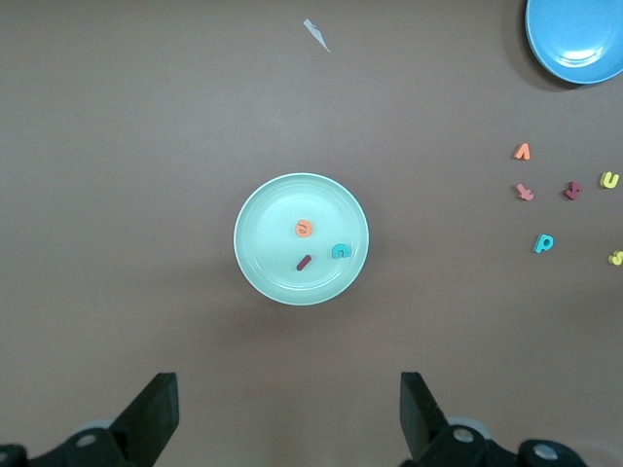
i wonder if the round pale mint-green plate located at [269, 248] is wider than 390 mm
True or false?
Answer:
false
